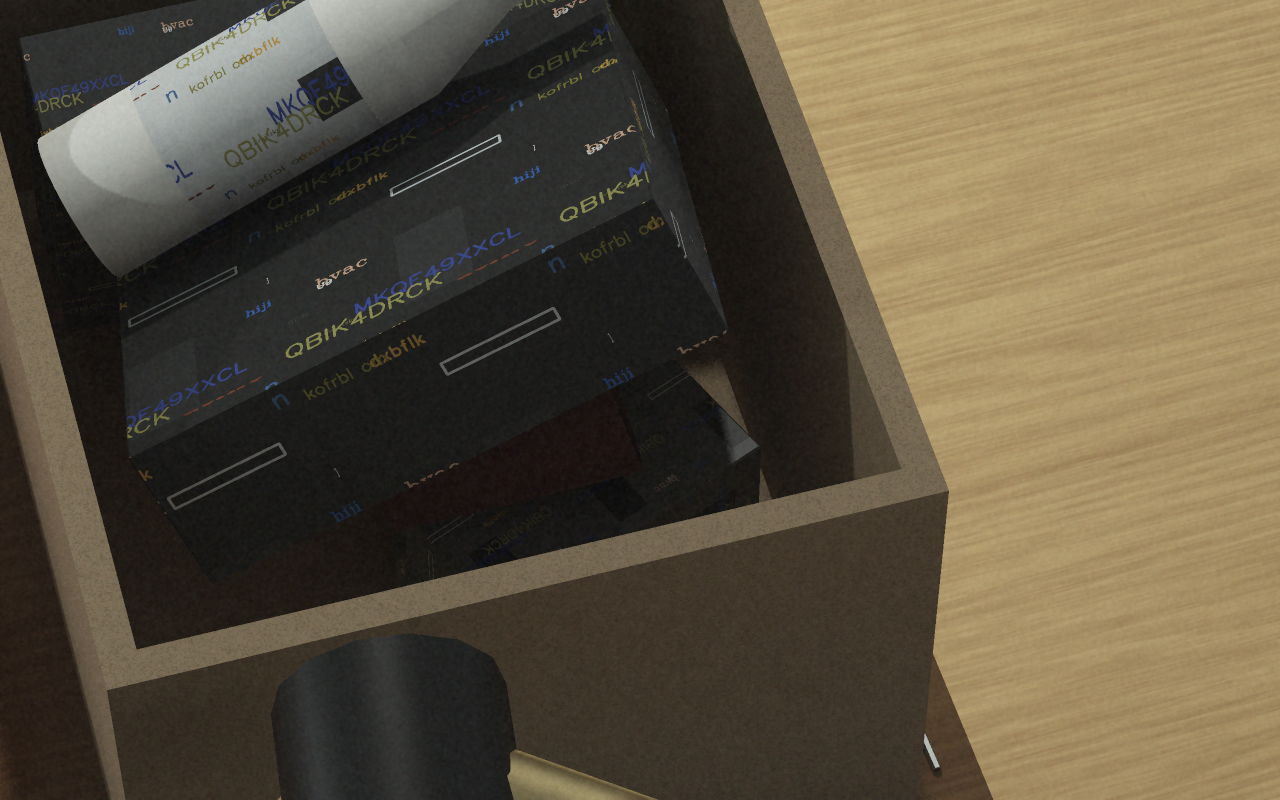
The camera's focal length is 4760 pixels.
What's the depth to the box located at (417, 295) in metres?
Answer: Approx. 1.7 m.
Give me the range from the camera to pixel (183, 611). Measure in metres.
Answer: Approx. 1.9 m.
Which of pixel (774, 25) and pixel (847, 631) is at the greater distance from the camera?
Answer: Pixel (774, 25).
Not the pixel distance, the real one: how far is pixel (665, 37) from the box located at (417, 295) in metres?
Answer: Approx. 0.3 m.
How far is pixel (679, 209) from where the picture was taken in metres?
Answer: Approx. 1.7 m.
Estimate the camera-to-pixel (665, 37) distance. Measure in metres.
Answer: Approx. 1.9 m.
